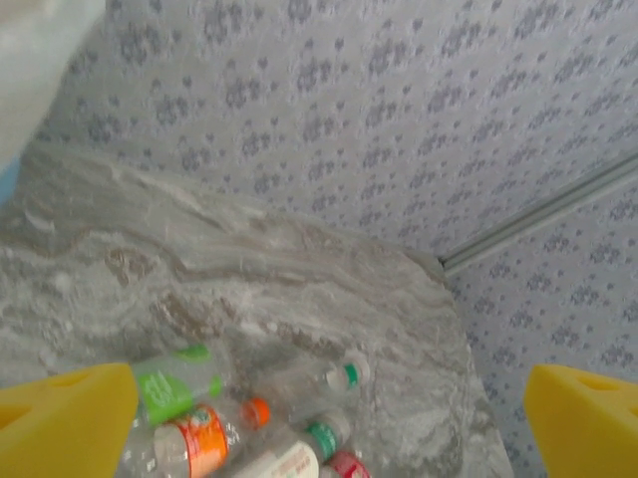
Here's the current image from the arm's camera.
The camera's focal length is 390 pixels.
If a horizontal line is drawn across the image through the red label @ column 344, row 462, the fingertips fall above it.
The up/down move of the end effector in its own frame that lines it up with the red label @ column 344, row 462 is 13.4 inches down.
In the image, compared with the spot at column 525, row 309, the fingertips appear lower.
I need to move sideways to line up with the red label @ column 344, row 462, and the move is 0.8 inches right.
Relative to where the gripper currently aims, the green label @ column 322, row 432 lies 0.2 inches left and 12.4 inches down.
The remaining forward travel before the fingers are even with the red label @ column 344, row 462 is 8.5 inches.
